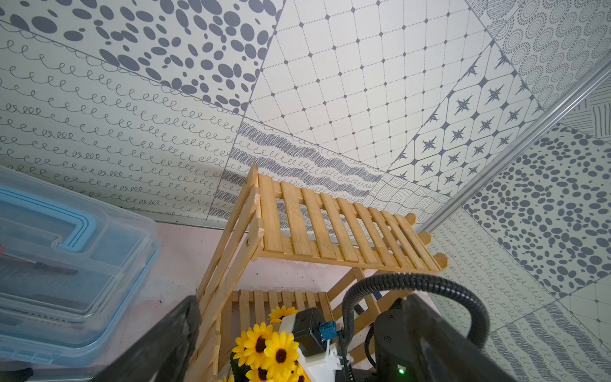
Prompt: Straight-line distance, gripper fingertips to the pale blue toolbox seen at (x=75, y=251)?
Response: 12.0 inches, roughly.

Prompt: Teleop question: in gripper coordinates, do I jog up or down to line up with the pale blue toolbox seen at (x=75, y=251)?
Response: It's down in the gripper's frame.

